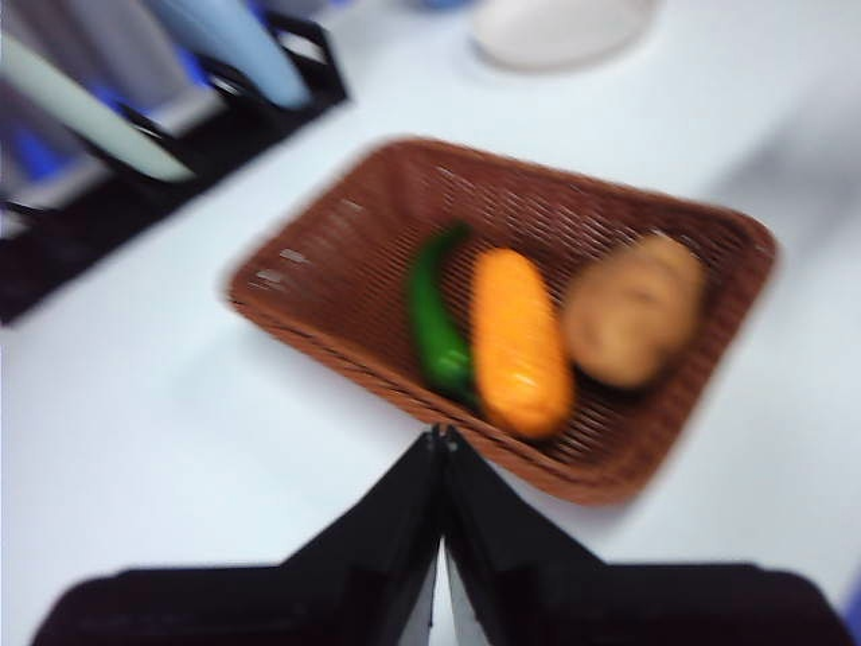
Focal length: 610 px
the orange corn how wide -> 5.2 centimeters
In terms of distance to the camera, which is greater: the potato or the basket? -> The basket
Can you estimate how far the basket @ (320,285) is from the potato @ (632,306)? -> 23.6 centimeters
